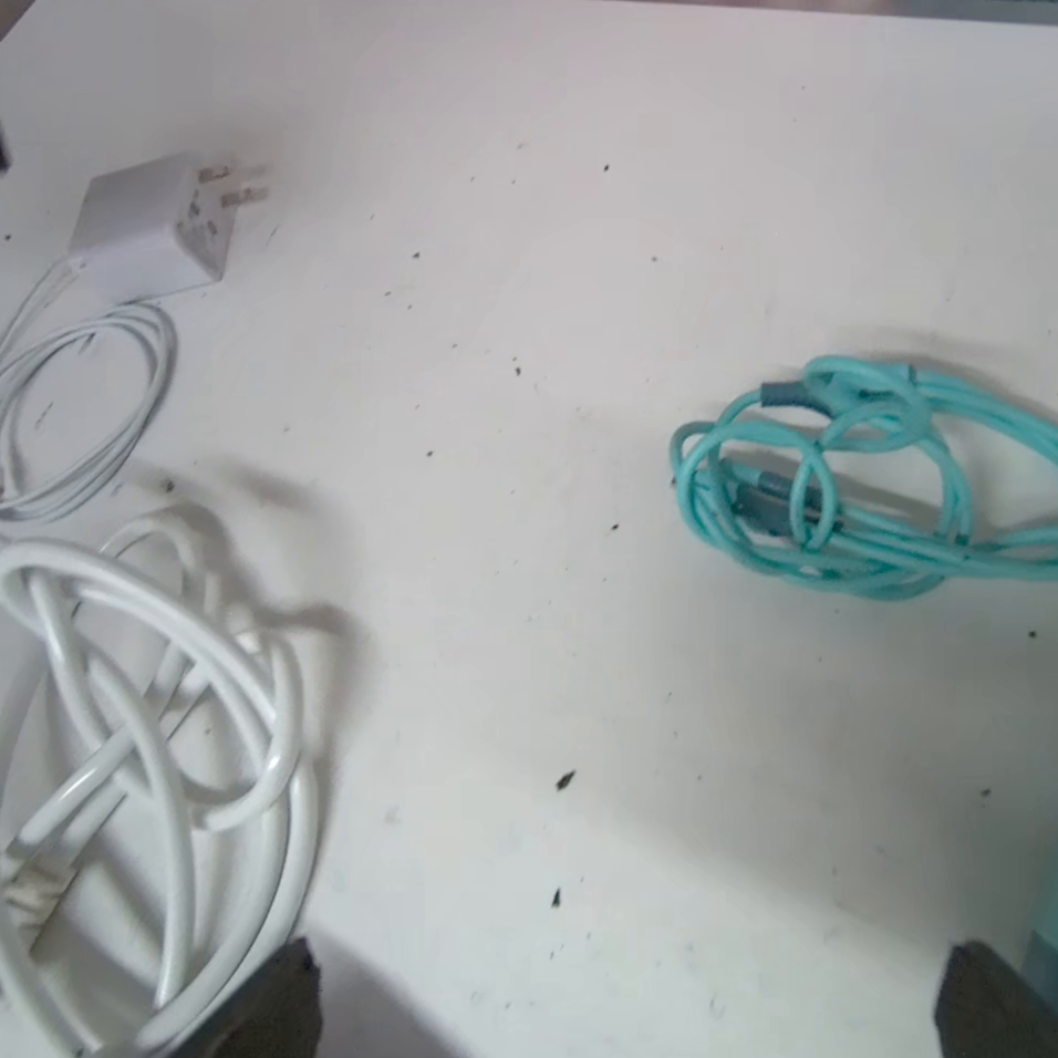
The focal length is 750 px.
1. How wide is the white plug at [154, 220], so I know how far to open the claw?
6.4 cm or so.
